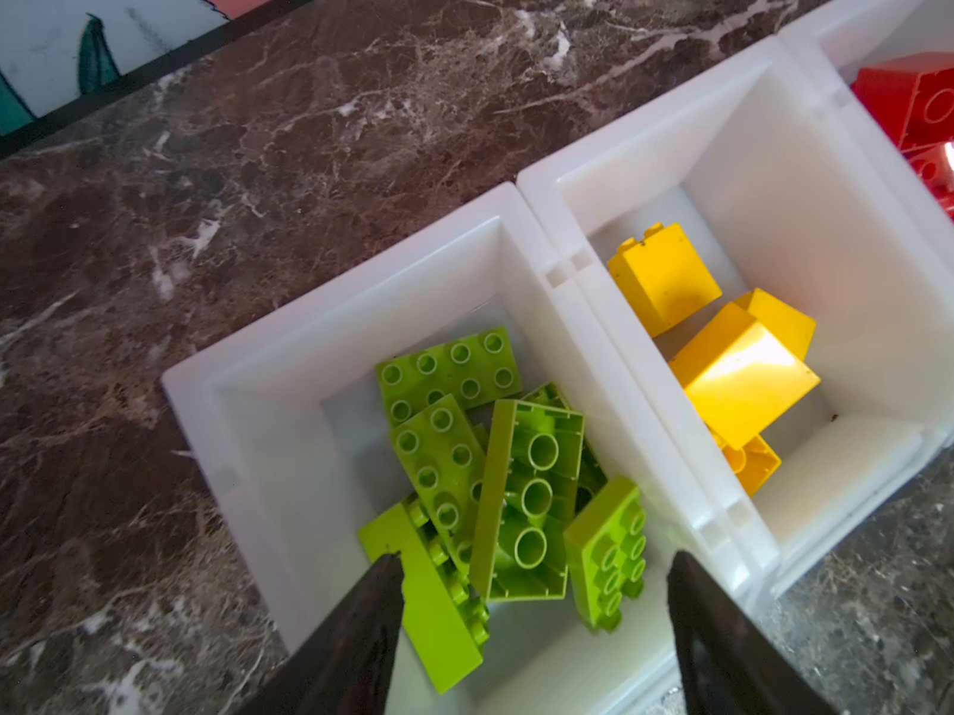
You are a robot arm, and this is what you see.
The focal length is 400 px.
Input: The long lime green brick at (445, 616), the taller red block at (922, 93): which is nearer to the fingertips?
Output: the long lime green brick
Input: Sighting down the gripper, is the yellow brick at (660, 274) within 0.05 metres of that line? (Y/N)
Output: N
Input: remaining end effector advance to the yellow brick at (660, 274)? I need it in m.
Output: 0.113 metres
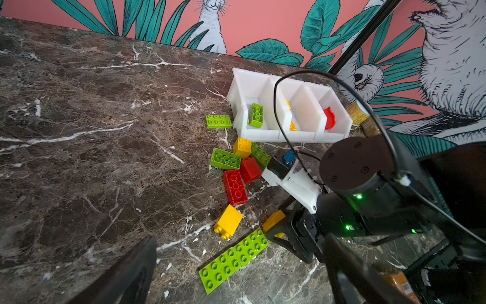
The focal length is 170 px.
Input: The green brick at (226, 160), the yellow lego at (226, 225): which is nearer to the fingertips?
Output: the yellow lego
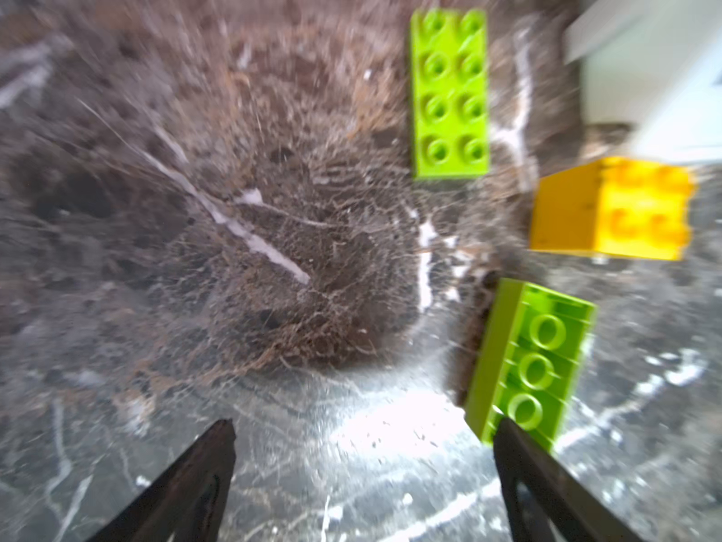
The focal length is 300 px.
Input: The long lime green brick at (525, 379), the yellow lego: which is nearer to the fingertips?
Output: the long lime green brick
